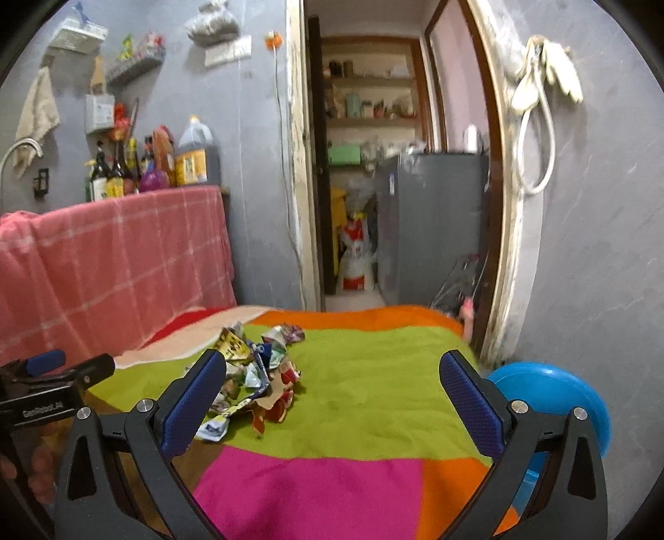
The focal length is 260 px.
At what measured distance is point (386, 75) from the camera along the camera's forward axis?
1533 millimetres

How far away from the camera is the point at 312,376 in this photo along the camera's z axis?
27.5cm

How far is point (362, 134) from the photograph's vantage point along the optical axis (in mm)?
1784

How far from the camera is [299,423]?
20.9cm

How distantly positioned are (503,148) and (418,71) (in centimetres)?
145.2

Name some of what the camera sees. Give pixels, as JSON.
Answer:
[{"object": "round blue plastic basin", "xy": [552, 395]}]

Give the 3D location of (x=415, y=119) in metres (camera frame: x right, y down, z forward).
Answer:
(0.683, -1.248, 1.666)

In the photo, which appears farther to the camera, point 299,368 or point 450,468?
point 299,368

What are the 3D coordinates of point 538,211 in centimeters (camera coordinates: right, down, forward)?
(72.4, -22.8, 63.9)

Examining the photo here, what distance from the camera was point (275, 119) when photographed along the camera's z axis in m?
0.642

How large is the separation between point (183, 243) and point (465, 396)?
0.562 m

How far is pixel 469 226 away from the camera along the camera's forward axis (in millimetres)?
1059

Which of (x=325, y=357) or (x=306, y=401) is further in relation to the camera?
(x=325, y=357)

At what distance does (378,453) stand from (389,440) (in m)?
0.016

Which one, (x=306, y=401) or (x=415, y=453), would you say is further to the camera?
(x=306, y=401)

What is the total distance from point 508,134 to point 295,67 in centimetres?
72.6

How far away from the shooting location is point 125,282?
12.60 inches

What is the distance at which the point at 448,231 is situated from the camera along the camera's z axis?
42.26 inches
